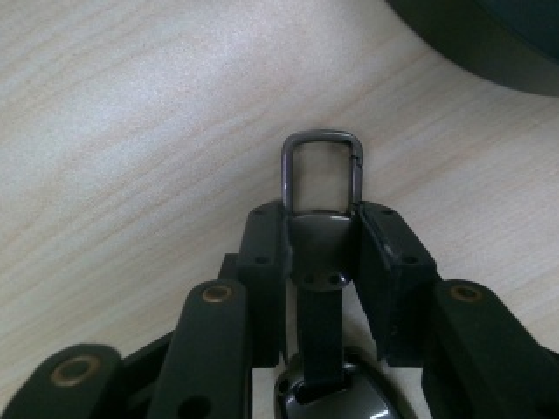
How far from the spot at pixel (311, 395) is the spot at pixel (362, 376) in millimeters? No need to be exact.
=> ~13 mm.
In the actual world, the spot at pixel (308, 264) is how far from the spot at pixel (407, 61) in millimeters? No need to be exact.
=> ~59 mm.
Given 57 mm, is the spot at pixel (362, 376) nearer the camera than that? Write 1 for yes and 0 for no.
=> 0
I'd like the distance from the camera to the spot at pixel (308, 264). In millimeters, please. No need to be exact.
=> ~90 mm.
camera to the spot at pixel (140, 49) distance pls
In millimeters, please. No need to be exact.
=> ~95 mm.
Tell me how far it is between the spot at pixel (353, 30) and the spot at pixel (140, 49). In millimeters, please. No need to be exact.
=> ~54 mm.
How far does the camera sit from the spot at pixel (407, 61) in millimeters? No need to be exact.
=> ~98 mm.
